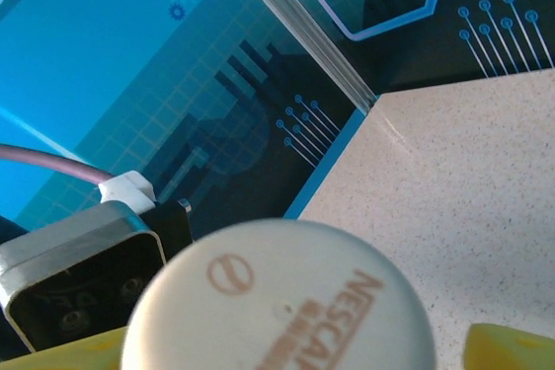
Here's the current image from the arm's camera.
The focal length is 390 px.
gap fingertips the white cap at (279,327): 5.1cm
